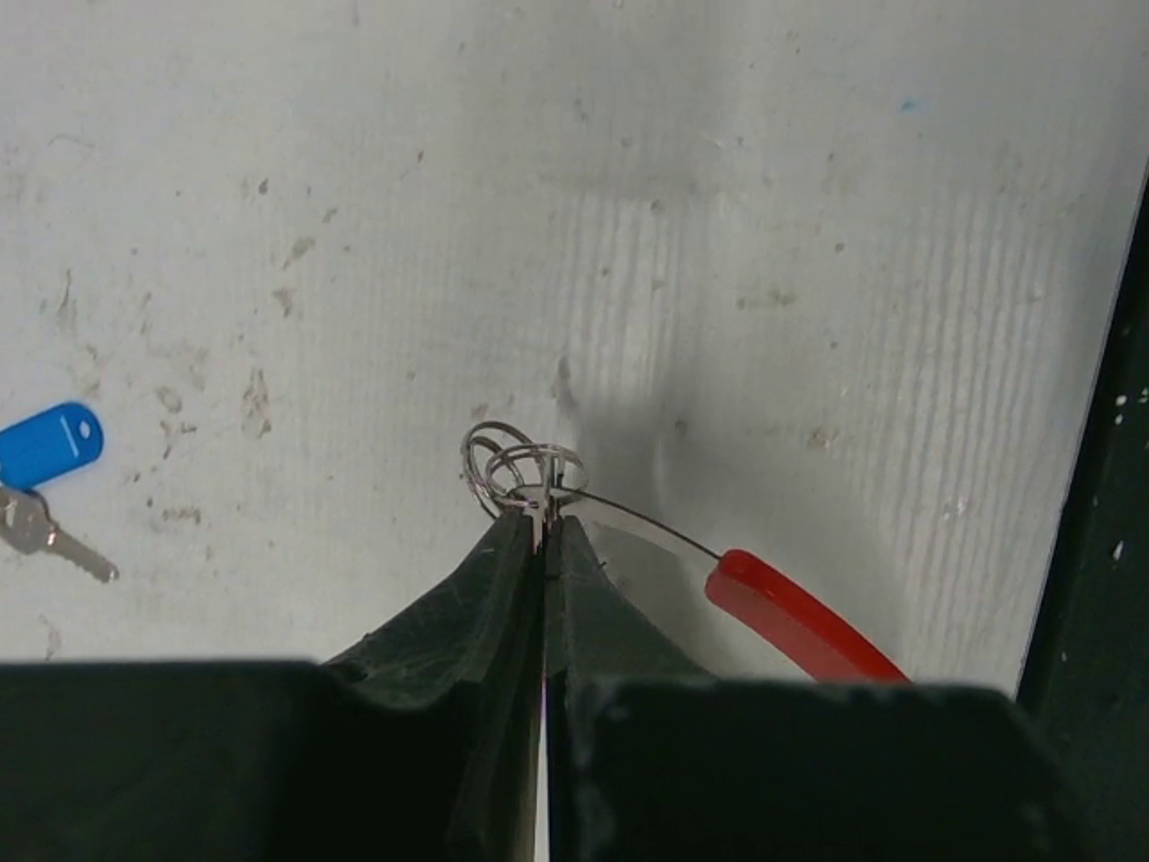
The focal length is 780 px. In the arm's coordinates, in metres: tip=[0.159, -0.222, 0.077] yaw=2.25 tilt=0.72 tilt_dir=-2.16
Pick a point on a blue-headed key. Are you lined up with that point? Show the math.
Blue-headed key: at (49, 444)
Spot straight below the gripper: (617, 454)
Offset right in the picture ≈ -0.196 m
Offset up in the picture ≈ -0.007 m
Picture right, in the arm's axes = (cos(yaw), sin(yaw)) = (cos(2.25), sin(2.25)) = (-0.628, 0.778)
Picture up, in the arm's axes = (-sin(yaw), cos(yaw)) = (-0.778, -0.628)
Move = offset right × picture right + offset up × picture up = -0.196 × (-0.628, 0.778) + (-0.007) × (-0.778, -0.628) = (0.129, -0.148) m
New position = tip + move = (0.159, -0.222) + (0.129, -0.148) = (0.288, -0.370) m
Length of the move = √(0.129² + (-0.148)²) = 0.196 m
Lined up (within 0.02 m)? 0.196 ≥ 0.02, so no
